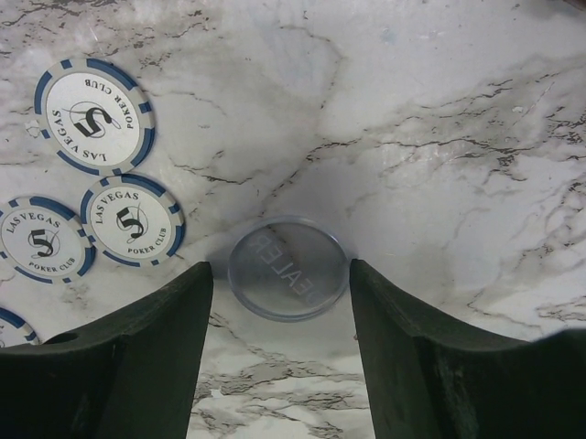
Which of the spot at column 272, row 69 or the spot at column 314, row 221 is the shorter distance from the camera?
The spot at column 272, row 69

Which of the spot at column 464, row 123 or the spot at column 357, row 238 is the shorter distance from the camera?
The spot at column 464, row 123

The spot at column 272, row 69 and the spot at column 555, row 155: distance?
10.6cm

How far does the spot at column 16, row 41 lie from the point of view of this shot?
11.5cm

